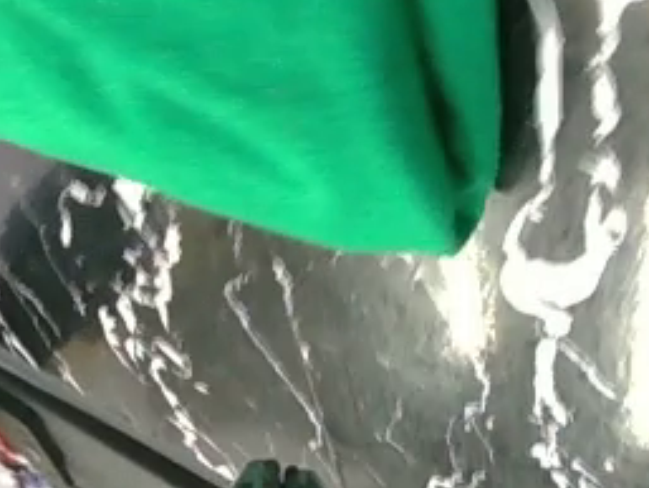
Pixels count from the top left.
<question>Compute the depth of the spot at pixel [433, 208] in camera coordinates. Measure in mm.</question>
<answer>About 171 mm</answer>
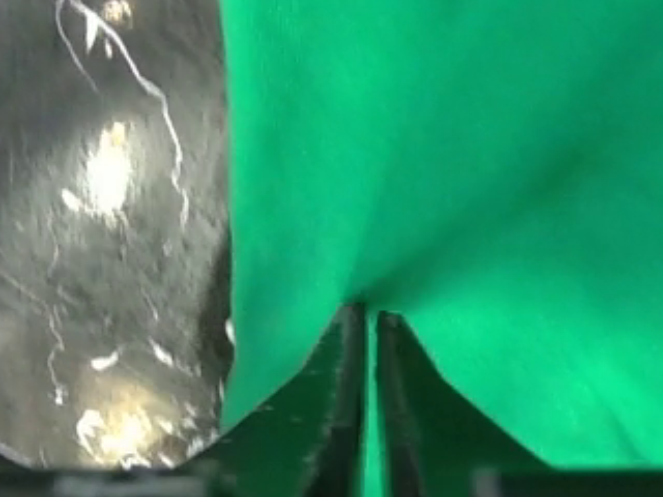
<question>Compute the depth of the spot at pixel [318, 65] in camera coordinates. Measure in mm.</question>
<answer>About 134 mm</answer>
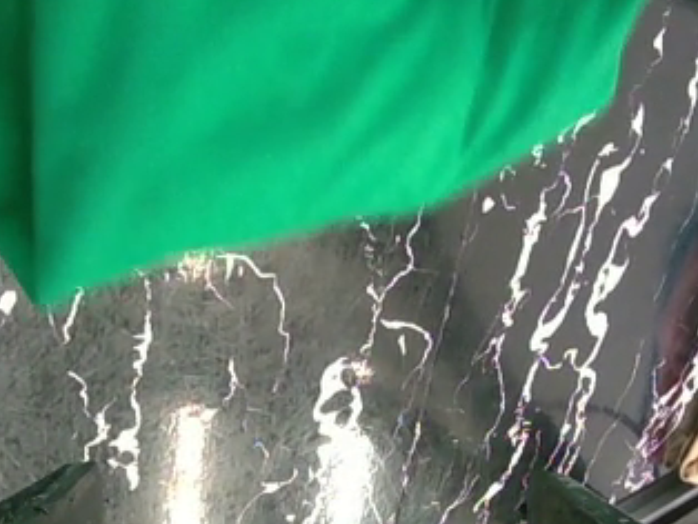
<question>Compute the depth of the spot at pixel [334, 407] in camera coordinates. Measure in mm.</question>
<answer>About 342 mm</answer>
